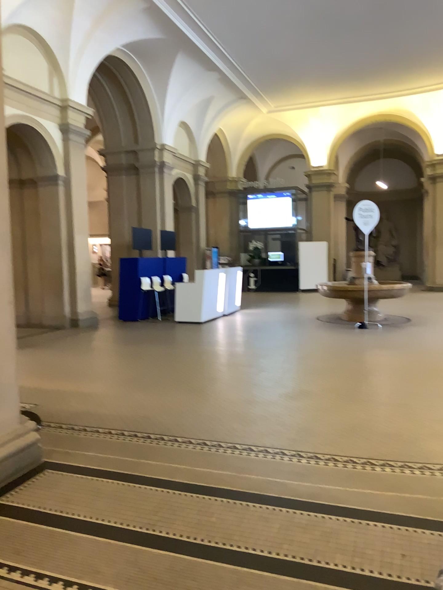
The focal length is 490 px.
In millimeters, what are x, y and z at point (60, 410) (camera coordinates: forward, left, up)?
(4492, 1466, -1113)

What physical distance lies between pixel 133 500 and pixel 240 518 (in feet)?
2.18

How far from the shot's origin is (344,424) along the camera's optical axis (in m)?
4.12

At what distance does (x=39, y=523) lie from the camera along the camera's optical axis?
107 inches

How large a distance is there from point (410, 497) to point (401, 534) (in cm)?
41

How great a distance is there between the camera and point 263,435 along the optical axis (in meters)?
3.95

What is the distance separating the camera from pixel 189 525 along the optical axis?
265cm

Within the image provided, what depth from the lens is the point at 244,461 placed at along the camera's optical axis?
11.5 feet

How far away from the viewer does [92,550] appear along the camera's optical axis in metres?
2.43

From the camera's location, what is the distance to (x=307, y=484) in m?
3.11

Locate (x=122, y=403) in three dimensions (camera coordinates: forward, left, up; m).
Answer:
(4.67, 0.93, -1.09)

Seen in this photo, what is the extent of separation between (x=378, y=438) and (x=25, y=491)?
2552mm

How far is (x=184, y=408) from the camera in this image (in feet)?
15.0

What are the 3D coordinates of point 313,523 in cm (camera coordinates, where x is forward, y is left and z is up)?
(266, -50, -127)

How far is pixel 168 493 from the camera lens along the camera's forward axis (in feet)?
9.93
